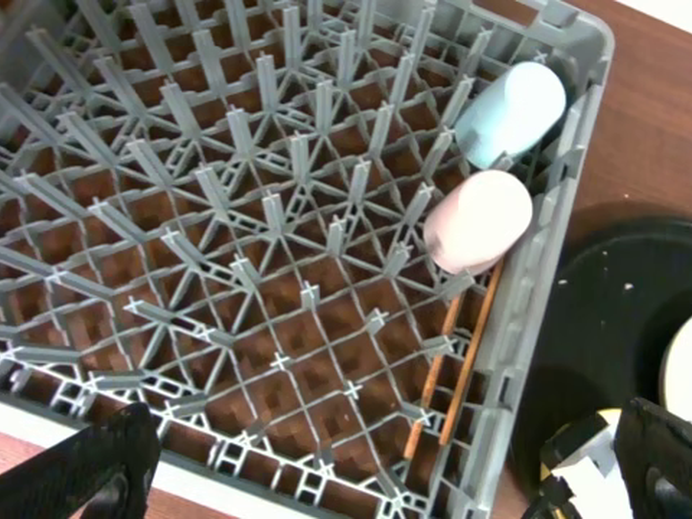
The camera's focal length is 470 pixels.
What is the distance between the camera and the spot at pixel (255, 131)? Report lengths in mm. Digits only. 446
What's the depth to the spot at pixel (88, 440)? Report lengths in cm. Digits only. 8.0
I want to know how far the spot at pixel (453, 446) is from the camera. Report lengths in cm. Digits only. 38.1
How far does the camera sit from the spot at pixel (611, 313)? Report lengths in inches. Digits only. 17.0
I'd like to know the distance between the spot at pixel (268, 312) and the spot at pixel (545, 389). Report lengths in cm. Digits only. 25.9
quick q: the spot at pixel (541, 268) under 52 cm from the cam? Yes
